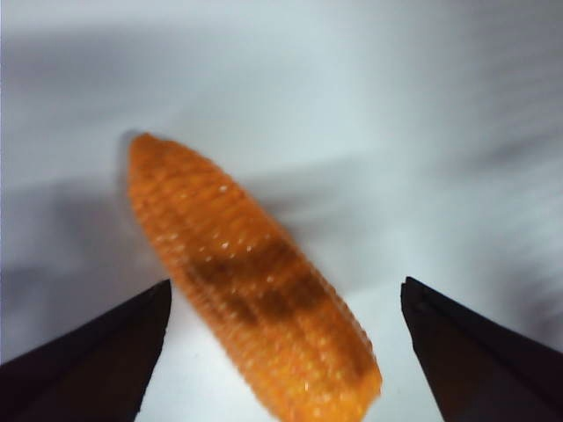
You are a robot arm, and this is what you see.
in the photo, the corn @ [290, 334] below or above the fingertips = below
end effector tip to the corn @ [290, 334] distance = 1.9 cm
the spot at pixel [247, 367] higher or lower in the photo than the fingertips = lower
